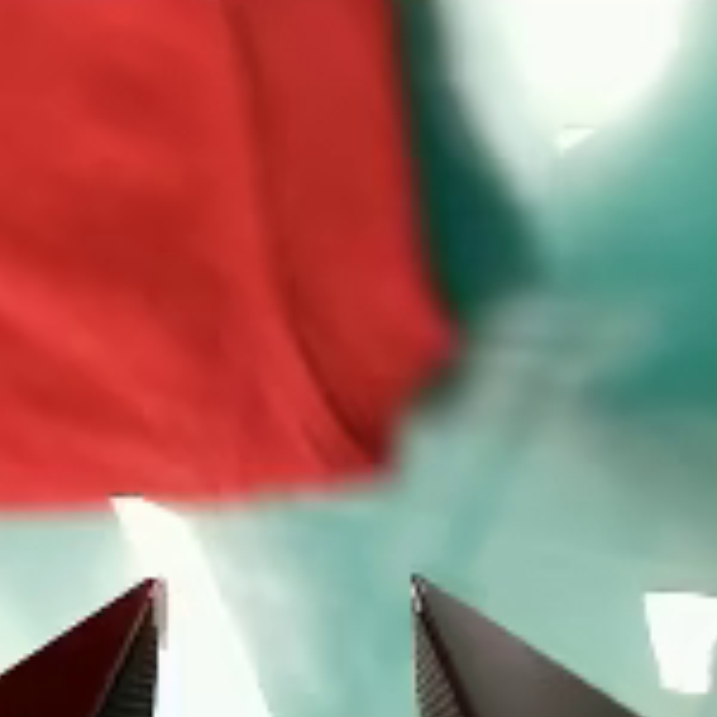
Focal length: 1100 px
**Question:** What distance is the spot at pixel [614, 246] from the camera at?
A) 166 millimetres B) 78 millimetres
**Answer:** A)

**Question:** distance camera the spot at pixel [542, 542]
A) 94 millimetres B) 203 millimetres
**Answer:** B)

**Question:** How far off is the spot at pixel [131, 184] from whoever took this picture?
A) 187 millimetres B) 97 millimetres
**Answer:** A)

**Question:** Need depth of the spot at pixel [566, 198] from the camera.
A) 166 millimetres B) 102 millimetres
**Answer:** A)

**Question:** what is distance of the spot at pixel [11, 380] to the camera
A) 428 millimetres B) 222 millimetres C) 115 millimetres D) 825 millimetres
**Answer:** B)

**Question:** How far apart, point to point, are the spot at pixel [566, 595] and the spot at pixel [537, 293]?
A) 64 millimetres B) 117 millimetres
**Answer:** A)

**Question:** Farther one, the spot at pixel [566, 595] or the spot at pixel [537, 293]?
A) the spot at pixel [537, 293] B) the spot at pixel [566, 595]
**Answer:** B)

